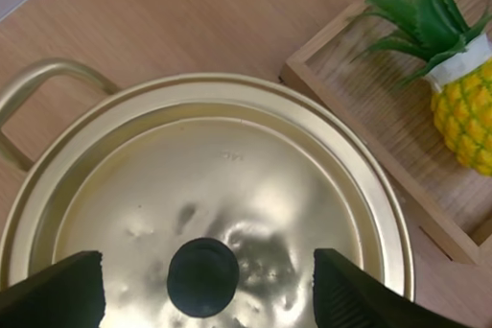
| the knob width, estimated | 27 mm |
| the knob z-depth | 130 mm |
